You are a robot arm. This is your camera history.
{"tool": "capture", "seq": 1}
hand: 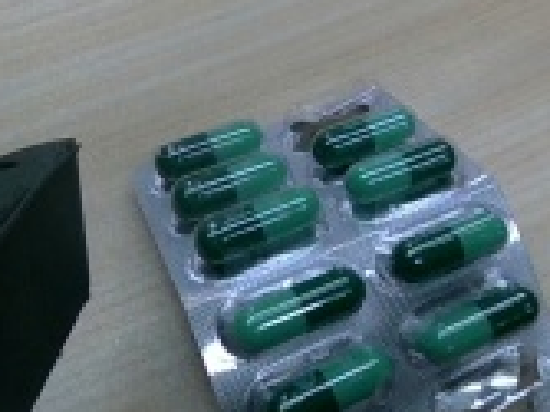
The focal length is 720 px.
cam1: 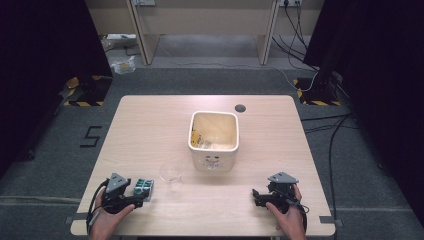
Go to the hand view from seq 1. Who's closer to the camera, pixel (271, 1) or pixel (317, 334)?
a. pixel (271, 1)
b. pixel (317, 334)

b.

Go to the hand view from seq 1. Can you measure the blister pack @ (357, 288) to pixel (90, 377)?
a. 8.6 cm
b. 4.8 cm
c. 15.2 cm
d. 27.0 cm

b.

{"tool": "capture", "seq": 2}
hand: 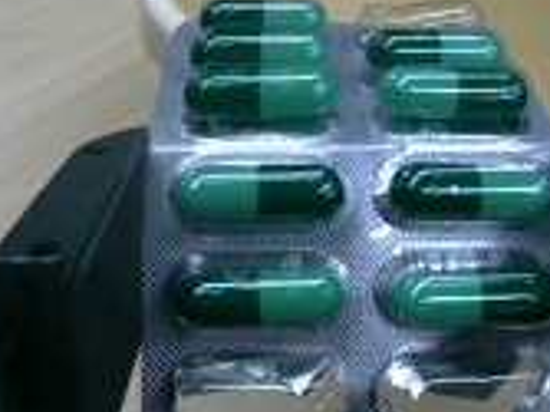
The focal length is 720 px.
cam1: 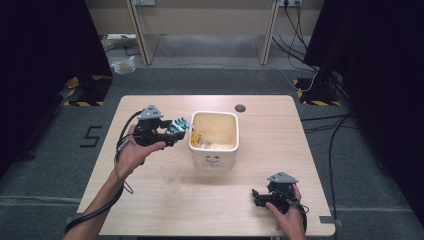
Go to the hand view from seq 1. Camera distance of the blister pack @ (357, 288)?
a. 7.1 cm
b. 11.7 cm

b.

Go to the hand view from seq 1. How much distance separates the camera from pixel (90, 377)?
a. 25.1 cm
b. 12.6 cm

b.

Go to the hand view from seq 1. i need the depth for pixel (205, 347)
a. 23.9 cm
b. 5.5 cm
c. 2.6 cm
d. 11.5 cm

d.

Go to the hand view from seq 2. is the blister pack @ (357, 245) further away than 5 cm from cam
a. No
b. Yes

b.

